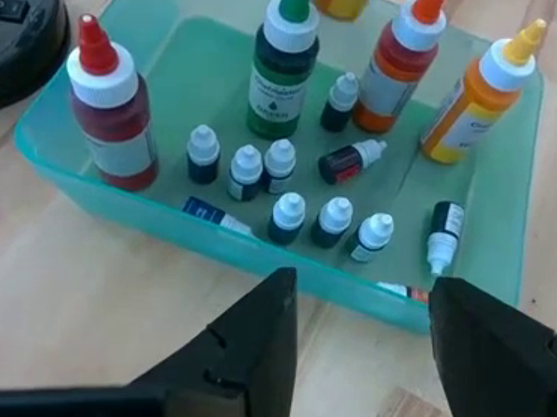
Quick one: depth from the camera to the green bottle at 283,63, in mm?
257 mm
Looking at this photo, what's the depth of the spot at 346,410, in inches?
10.3 in
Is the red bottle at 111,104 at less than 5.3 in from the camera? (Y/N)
N
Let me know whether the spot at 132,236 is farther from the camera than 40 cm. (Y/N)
N
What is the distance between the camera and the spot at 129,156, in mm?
257 mm
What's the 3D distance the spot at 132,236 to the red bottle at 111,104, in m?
0.090 m
